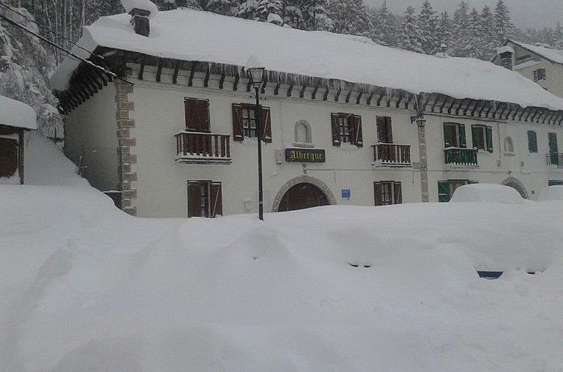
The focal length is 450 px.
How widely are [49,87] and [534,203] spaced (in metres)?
17.1

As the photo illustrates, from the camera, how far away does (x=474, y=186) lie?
10.3 meters

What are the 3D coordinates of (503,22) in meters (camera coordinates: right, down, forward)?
(25.10, -18.43, 51.34)

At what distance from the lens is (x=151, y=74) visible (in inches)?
540

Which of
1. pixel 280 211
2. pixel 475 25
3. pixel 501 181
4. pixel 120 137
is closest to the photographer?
pixel 120 137

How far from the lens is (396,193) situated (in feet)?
59.9

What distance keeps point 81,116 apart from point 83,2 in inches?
340

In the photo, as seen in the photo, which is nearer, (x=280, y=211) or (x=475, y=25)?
(x=280, y=211)

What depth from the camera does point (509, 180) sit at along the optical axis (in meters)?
21.9

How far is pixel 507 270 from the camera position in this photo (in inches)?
243

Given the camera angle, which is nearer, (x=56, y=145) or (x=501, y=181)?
(x=56, y=145)

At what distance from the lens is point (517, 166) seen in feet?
73.2

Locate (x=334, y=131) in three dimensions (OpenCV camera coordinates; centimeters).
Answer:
(196, -202, 1694)

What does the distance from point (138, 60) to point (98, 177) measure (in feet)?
14.9

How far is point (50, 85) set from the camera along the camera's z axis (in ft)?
59.3

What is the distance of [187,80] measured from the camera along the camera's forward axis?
46.7ft

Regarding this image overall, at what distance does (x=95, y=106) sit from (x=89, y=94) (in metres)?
0.76

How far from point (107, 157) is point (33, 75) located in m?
3.76

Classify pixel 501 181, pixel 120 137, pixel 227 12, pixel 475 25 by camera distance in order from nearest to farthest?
pixel 120 137 < pixel 501 181 < pixel 227 12 < pixel 475 25

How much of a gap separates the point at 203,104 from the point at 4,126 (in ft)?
18.2

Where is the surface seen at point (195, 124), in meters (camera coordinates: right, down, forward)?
(-2.72, -1.94, 14.31)

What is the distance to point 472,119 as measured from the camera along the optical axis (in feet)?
68.3

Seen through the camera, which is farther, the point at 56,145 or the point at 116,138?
the point at 56,145
